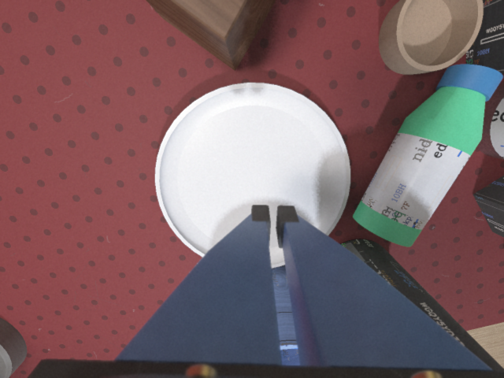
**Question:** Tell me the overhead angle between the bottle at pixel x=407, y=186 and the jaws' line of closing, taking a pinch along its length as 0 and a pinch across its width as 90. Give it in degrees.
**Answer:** Approx. 71 deg

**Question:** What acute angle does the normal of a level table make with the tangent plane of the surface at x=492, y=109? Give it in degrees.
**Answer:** Approx. 1 deg

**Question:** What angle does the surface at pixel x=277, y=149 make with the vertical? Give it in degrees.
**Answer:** Approx. 90 deg

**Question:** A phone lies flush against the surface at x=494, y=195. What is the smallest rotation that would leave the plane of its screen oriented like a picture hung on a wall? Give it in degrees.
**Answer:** Approx. 0 deg

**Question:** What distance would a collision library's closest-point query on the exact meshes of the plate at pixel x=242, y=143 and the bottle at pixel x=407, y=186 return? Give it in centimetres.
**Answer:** Approx. 0.9 cm

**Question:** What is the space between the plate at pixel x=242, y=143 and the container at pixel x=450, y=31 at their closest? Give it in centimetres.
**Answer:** Approx. 5.5 cm

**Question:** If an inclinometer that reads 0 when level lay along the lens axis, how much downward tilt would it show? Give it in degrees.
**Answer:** Approx. 72 deg

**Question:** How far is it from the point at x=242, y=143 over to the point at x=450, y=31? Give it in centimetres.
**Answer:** Approx. 16.3 cm

